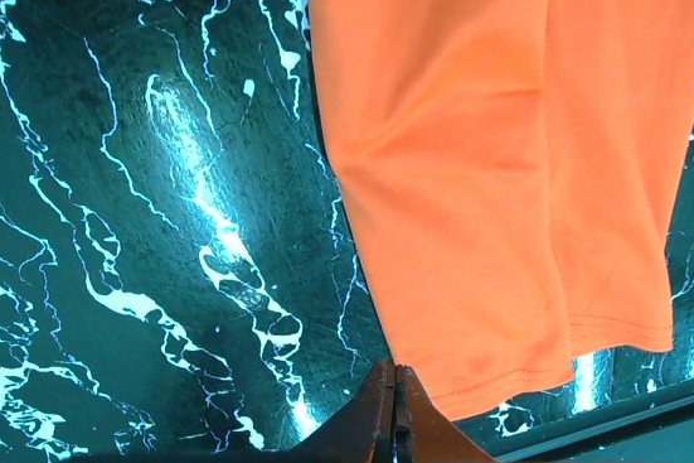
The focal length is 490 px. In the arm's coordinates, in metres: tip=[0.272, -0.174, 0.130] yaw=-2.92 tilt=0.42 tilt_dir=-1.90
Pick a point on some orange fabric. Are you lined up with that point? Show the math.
Orange fabric: pixel (506, 135)
Spot straight below the gripper: (348, 234)
Offset right in the image ≈ 0.073 m
Offset up in the image ≈ 0.048 m
Image right, in the arm's axes = (cos(yaw), sin(yaw)) = (cos(-2.92), sin(-2.92)) = (-0.976, -0.220)
Image up, in the arm's axes = (-sin(yaw), cos(yaw)) = (0.220, -0.976)
Move = offset right × image right + offset up × image up = 0.073 × (-0.976, -0.220) + 0.048 × (0.220, -0.976) = (-0.061, -0.063) m
New position = tip + move = (0.272, -0.174) + (-0.061, -0.063) = (0.211, -0.237) m
Length of the move = √((-0.061)² + (-0.063)²) = 0.088 m
Lined up (within 0.02 m)? 0.088 ≥ 0.02, so no
